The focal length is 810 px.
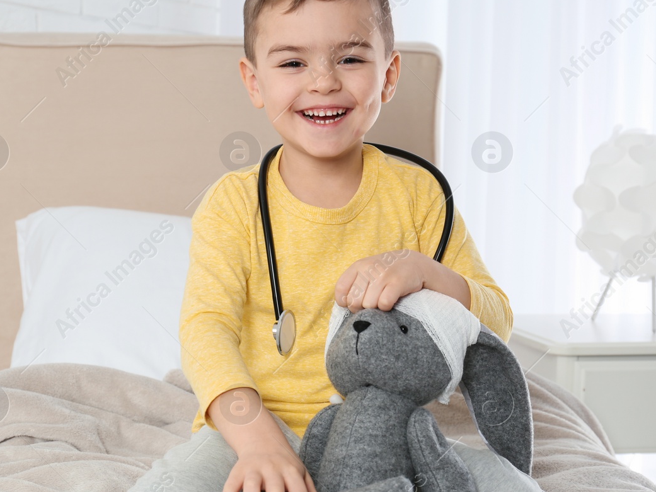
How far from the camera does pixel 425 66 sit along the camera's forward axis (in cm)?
168

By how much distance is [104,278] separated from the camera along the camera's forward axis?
1487 mm

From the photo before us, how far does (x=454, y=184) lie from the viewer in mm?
2118

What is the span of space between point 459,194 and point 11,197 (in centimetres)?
108

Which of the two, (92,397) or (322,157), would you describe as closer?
(322,157)

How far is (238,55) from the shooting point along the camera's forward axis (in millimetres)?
1717

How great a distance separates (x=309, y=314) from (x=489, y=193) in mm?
1210

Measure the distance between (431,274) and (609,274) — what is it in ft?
3.13

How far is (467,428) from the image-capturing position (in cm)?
119

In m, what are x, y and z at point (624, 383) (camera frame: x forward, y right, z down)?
(1.47, 0.55, 0.25)

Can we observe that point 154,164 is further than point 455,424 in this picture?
Yes

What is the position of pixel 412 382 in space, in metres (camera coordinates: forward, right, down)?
(0.77, 0.08, 0.13)

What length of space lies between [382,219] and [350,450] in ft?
1.23

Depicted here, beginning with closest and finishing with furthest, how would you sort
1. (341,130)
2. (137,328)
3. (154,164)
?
(341,130) < (137,328) < (154,164)

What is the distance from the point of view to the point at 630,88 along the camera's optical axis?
202 centimetres

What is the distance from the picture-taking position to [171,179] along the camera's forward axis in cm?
168

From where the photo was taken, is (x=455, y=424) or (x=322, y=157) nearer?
(x=322, y=157)

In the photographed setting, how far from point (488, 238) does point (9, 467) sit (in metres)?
1.39

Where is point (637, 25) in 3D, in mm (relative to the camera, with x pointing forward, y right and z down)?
(2011, 769, -548)

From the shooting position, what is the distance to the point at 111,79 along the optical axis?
5.64 ft

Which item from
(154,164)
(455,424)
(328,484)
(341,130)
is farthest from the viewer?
(154,164)

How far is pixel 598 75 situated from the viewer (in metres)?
2.03

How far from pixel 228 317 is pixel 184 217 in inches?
28.8
